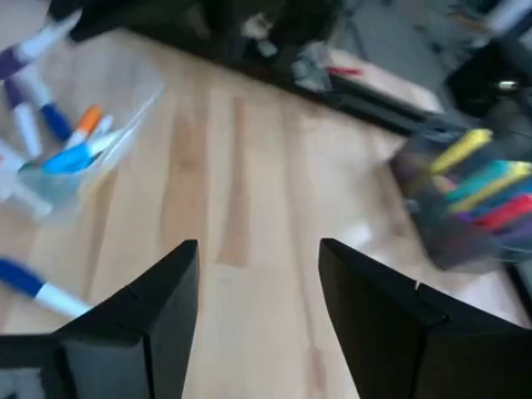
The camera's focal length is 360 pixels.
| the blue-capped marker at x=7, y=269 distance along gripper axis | 4.3 inches |
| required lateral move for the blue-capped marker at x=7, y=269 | left |
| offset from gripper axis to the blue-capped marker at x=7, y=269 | left 6.3 inches / down 2.8 inches |
